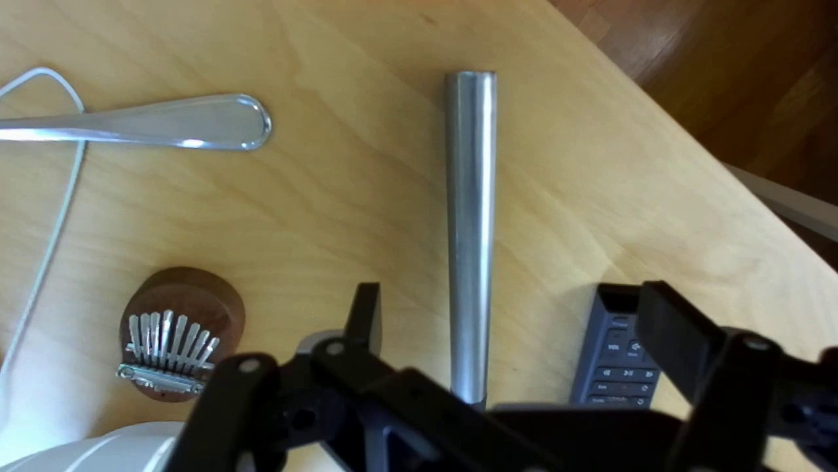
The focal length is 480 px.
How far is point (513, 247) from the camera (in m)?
0.254
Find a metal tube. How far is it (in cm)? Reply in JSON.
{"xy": [469, 86], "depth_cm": 19.9}
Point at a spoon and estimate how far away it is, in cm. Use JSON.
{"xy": [213, 122], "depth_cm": 21.0}
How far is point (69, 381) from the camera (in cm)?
25.4
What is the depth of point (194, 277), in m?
0.230
